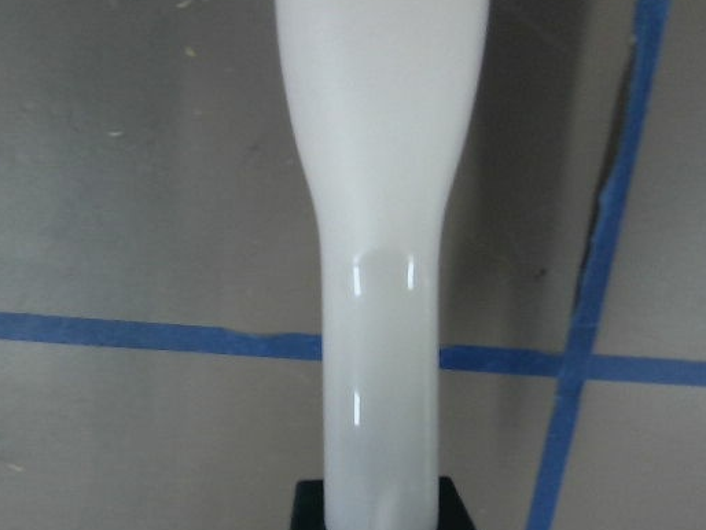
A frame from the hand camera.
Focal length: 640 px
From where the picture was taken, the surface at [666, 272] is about 214 millimetres away.
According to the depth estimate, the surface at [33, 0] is 180 millimetres from the camera.
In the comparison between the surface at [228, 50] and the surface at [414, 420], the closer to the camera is the surface at [414, 420].
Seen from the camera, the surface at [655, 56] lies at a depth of 191 millimetres.
